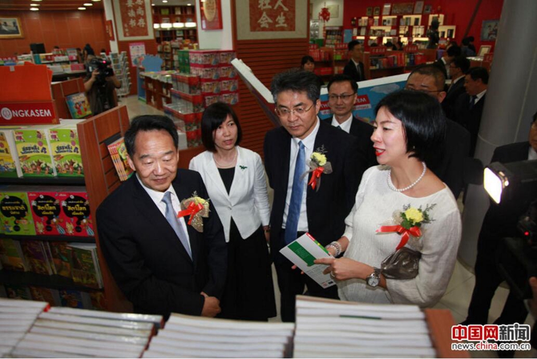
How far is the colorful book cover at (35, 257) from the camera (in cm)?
272.9
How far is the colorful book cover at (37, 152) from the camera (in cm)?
236.1
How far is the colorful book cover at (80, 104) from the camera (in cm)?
327.5
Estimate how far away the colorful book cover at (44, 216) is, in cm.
246.3
